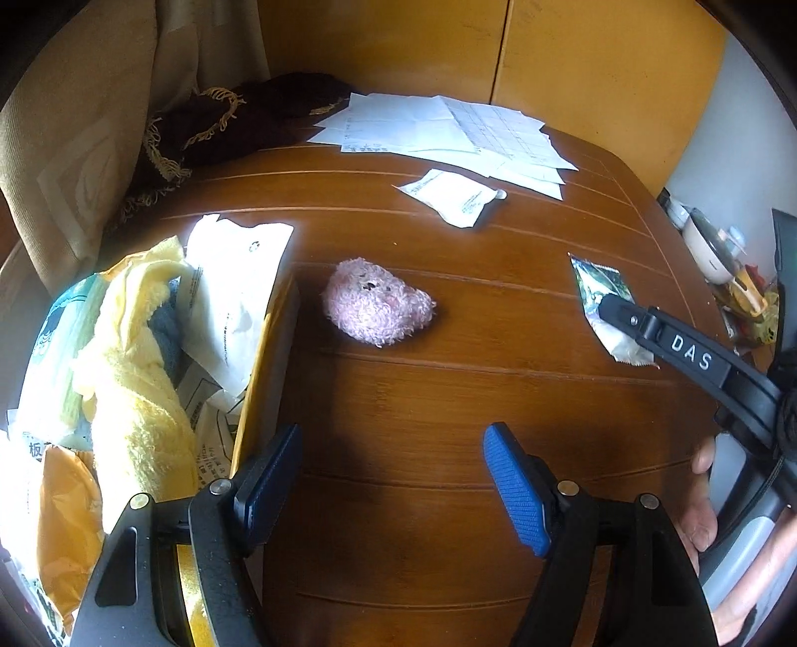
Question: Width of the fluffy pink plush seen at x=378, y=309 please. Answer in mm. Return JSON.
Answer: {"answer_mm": 53}

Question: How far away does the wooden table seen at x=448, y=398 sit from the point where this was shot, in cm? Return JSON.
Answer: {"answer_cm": 15.6}

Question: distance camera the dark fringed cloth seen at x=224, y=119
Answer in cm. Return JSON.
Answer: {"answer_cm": 25.5}

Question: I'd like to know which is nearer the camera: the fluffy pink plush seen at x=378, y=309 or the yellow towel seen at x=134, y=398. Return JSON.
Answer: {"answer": "yellow towel"}

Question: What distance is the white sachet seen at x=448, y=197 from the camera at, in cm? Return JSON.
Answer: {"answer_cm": 23.0}

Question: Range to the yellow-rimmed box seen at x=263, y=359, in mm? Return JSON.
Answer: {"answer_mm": 122}

